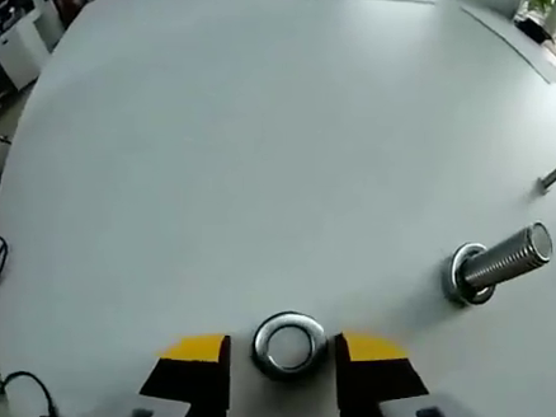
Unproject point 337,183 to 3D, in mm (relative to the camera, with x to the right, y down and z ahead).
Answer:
(36, -15, 161)

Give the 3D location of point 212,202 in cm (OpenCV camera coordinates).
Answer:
(-3.9, -0.4, 15.8)

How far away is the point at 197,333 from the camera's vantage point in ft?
0.409

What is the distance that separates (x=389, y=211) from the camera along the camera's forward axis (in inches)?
5.99

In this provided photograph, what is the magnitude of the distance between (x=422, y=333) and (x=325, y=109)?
0.164 m

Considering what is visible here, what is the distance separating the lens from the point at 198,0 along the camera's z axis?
1.061ft

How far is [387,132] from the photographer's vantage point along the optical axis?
180 mm

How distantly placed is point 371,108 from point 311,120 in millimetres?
51

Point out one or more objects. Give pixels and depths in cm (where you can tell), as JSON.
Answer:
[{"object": "shiny flat steel ring washer", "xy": [288, 345]}, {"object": "white round table", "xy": [276, 125], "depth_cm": 18.4}, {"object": "thick threaded steel stud", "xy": [502, 263], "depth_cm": 8.9}]

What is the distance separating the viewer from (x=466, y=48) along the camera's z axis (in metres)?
0.260

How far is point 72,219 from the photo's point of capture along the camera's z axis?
15.5 cm

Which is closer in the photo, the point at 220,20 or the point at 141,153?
the point at 141,153

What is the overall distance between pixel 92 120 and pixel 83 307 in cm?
17.2

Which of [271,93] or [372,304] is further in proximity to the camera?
[271,93]

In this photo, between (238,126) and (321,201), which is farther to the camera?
(238,126)

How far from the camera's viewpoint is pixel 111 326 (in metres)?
0.124

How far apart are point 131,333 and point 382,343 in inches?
5.08

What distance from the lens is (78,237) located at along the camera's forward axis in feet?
0.489
